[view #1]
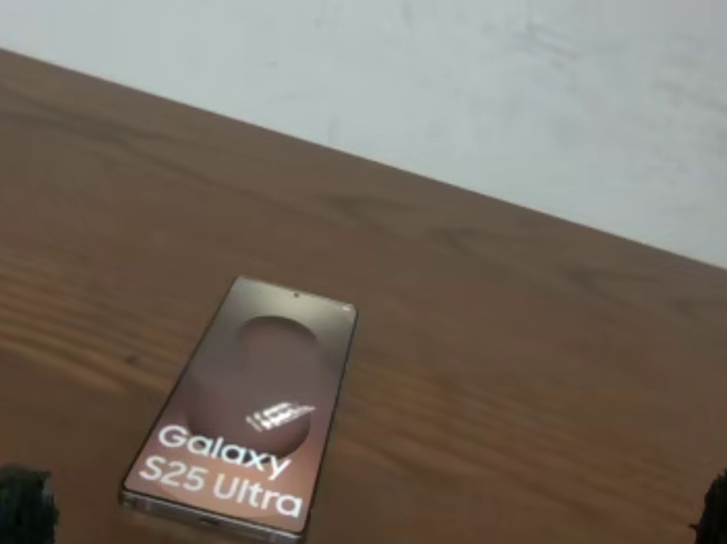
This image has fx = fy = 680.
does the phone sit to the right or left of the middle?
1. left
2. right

1. left

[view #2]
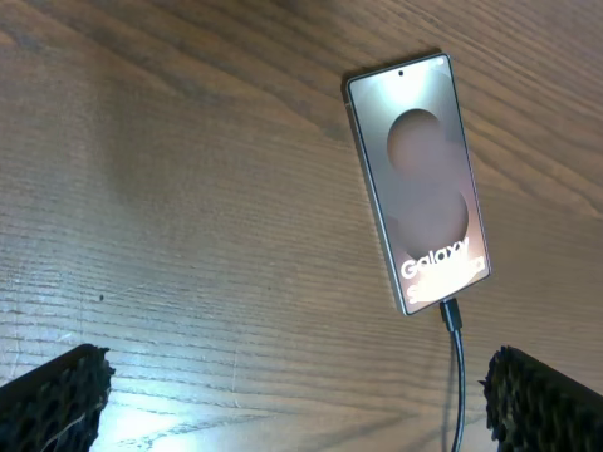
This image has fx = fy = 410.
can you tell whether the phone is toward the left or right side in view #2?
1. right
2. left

1. right

